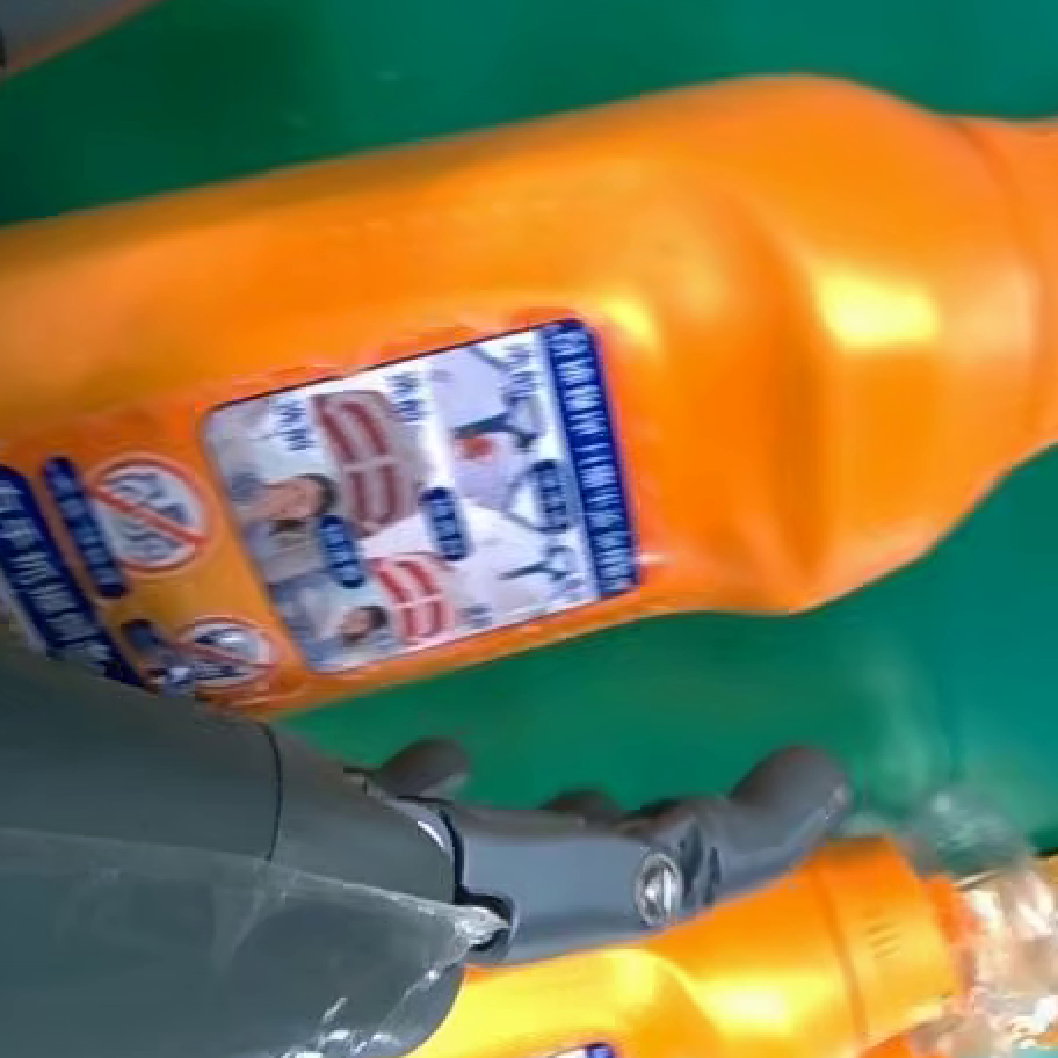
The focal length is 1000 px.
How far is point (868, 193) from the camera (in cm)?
14.8
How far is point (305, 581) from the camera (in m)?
0.161
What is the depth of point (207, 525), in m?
0.152
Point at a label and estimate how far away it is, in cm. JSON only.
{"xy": [423, 474], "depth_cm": 15.8}
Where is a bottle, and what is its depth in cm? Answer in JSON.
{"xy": [397, 411], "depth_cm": 15.1}
